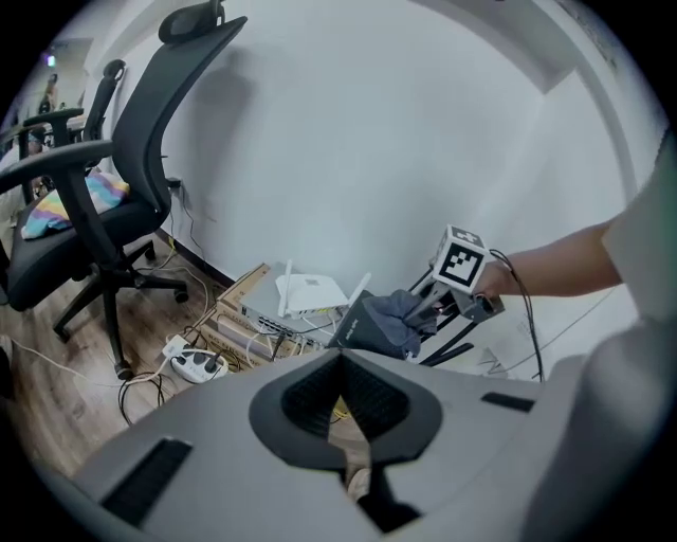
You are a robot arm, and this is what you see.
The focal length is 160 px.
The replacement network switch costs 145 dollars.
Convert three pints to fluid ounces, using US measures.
48 fluid ounces
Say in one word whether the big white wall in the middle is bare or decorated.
Bare
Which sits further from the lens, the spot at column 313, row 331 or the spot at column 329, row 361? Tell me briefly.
The spot at column 313, row 331 is further.
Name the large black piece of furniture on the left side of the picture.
An office chair
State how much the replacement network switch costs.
The replacement network switch costs 145 dollars.
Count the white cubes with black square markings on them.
There is one marked cube.
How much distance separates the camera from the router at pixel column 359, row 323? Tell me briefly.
Roughly 37.1cm from the viewpoint.
